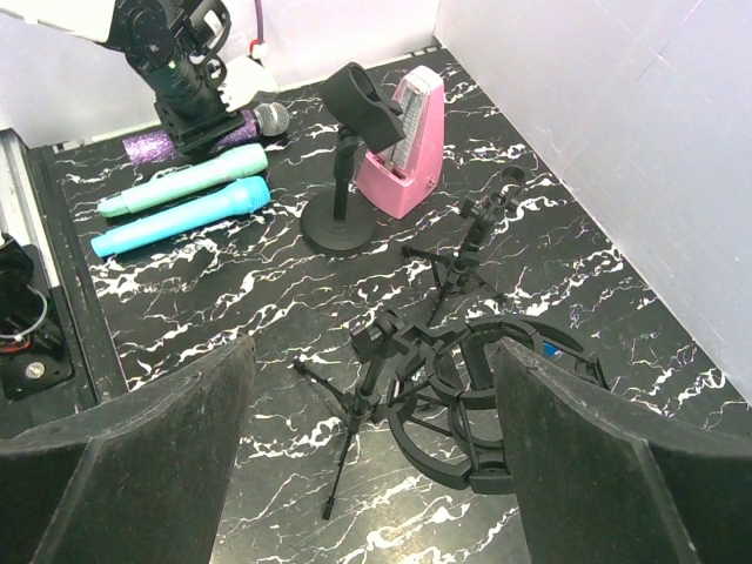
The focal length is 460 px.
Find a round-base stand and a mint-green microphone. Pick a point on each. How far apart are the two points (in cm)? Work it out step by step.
Round-base stand: at (335, 237), depth ≈ 64.2 cm
Mint-green microphone: at (247, 161), depth ≈ 64.8 cm
Offset across the image ≈ 16.5 cm
Depth offset = 64.8 − 64.2 = 0.6 cm
Total distance = √(offset across the image² + depth offset²) = √(16.5² + 0.6²) = 16.5 cm
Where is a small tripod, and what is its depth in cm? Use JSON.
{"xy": [461, 267], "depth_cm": 52.6}
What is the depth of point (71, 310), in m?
0.569
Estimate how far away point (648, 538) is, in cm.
6.6
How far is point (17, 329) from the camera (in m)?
0.518
